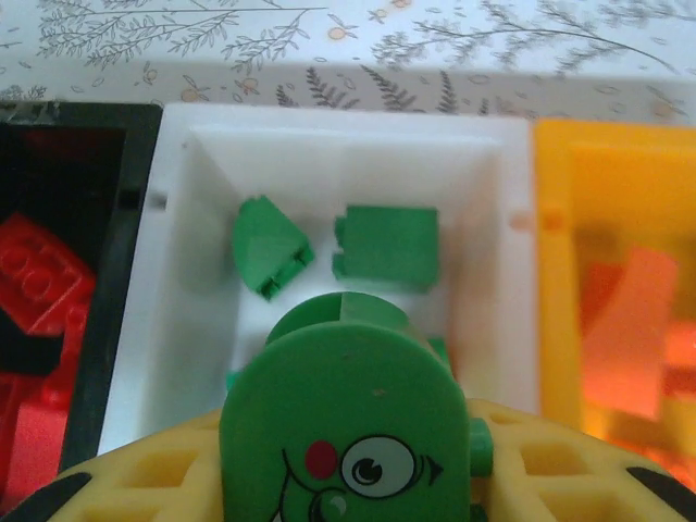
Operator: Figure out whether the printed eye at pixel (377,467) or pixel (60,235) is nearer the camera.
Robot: The printed eye at pixel (377,467).
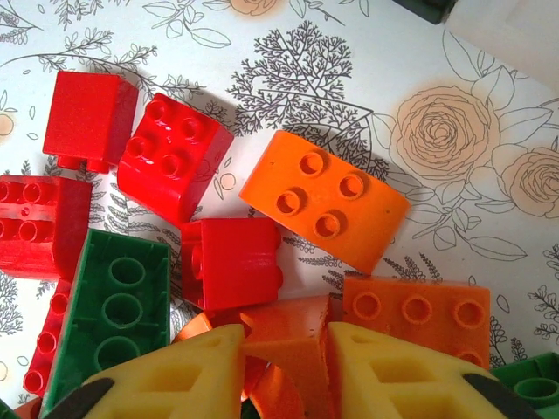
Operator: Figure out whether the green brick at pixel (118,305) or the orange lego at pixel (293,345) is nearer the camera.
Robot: The orange lego.
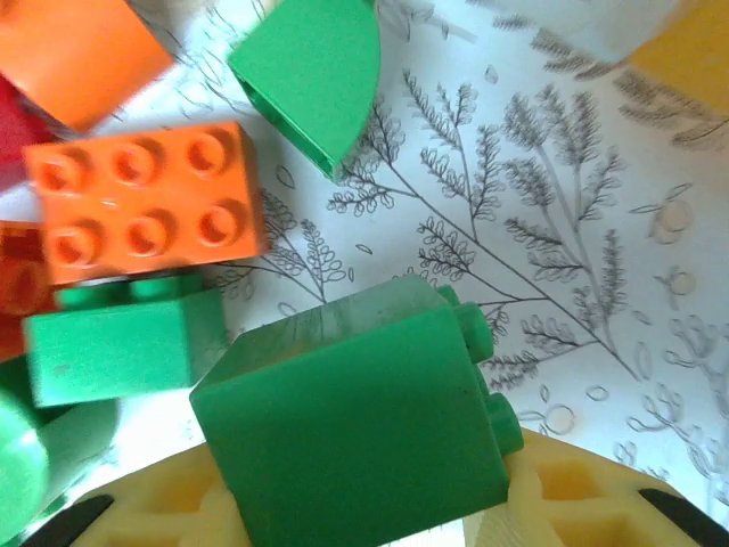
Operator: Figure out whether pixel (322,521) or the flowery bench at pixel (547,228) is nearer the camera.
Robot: Pixel (322,521).
